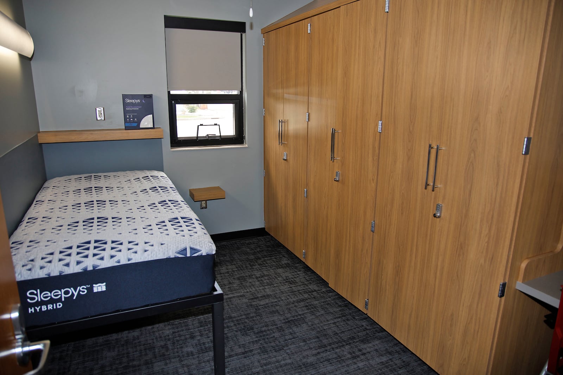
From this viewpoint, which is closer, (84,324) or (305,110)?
(84,324)

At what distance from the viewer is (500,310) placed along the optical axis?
1732 millimetres

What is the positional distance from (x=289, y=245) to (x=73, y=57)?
8.77 feet

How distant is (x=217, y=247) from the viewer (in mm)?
4031

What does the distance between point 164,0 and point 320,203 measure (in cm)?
245

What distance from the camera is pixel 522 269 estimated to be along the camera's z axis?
173 centimetres

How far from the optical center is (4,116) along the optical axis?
2.18m

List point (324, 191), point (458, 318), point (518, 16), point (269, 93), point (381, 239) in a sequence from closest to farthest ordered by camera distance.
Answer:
point (518, 16) → point (458, 318) → point (381, 239) → point (324, 191) → point (269, 93)

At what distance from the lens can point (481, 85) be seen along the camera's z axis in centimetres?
171

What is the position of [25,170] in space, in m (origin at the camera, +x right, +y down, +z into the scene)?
(-1.75, -0.12, 2.52)

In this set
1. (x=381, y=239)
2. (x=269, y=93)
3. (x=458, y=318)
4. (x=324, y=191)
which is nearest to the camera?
(x=458, y=318)

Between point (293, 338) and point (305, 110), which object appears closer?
point (293, 338)

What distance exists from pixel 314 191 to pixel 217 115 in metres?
1.57

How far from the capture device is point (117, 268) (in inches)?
65.7

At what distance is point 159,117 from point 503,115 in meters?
3.06

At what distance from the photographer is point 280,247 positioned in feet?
13.1

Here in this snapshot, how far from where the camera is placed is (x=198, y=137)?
4.04 m

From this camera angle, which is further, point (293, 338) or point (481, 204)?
point (293, 338)

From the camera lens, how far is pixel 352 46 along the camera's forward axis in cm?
256

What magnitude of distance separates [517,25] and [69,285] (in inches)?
86.7

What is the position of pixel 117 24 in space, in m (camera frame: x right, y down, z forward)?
(-1.51, -1.51, 3.41)

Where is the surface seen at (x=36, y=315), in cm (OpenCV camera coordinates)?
(-104, 54, 157)

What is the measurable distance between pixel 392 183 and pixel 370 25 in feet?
3.36
